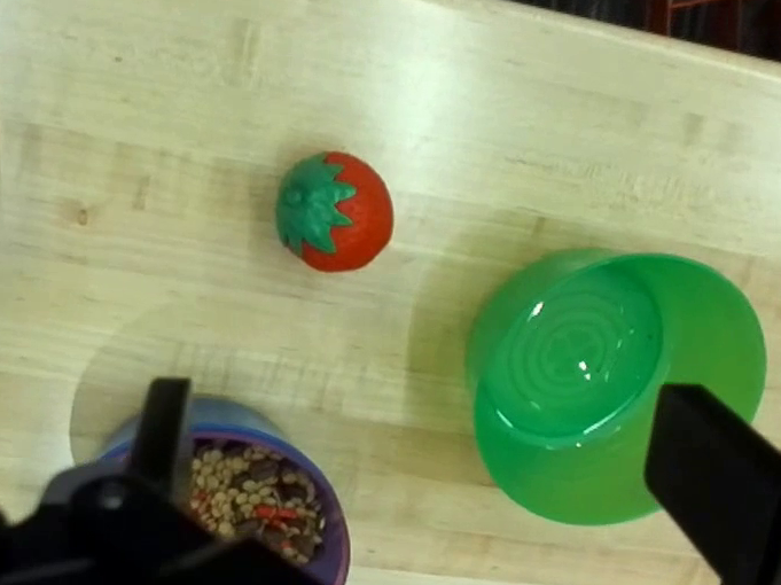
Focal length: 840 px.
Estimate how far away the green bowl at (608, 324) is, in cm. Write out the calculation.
Actual span ≈ 12.2 cm
Edges: (468, 386), (763, 386)
Apparent span = 763 - 468 = 295 px
Depth = focal length * actual span / apparent span = 840 * 12.2 / 295 = 34.7 cm
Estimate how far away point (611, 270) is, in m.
0.356
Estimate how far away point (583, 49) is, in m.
0.326
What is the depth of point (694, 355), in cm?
36.2
